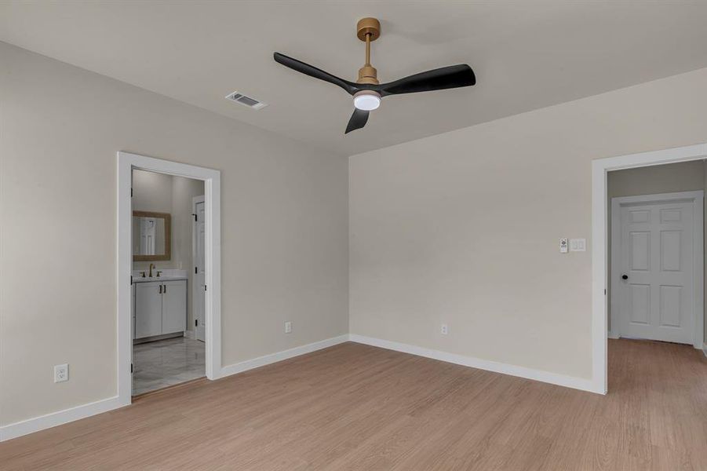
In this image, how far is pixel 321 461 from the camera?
7.67 ft

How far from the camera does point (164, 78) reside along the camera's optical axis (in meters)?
3.10

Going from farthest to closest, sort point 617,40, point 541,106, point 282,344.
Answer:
point 282,344 → point 541,106 → point 617,40

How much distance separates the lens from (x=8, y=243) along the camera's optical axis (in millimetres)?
2604

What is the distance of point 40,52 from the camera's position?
107 inches

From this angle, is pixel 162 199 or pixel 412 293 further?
pixel 162 199

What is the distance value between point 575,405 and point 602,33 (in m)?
2.91

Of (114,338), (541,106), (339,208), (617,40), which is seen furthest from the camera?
(339,208)

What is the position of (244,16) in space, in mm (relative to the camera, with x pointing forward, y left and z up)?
(2260, 677, 1357)

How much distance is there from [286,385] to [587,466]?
2.52 m

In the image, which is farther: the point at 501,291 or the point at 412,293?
the point at 412,293

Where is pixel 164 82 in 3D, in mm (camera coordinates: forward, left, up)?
(3158, 1641, 1332)

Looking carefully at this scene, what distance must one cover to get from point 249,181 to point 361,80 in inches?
91.4

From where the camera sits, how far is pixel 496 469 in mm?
2256

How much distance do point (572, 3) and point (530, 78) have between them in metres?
0.95

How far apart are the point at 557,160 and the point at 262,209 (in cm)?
325

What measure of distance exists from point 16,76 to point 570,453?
4686mm

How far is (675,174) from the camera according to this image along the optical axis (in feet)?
16.7

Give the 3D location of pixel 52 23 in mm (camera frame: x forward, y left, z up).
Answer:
(2354, 1949, 1368)

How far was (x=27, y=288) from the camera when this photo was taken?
8.77 ft

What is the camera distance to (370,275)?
17.3 ft

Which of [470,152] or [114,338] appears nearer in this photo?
[114,338]

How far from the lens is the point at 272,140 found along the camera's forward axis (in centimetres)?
445
